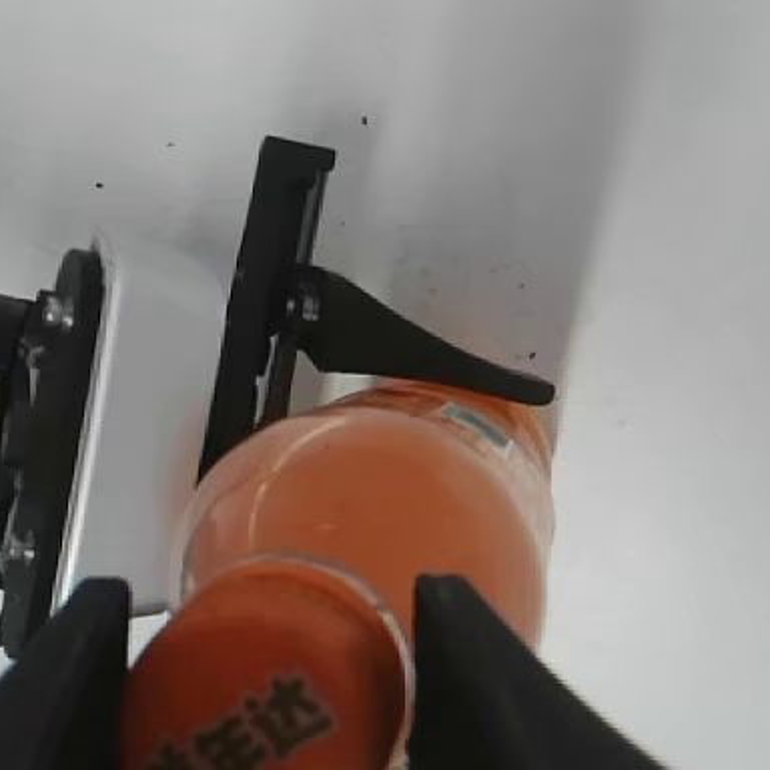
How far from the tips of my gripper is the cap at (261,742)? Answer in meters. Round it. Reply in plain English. 0.02 m away.
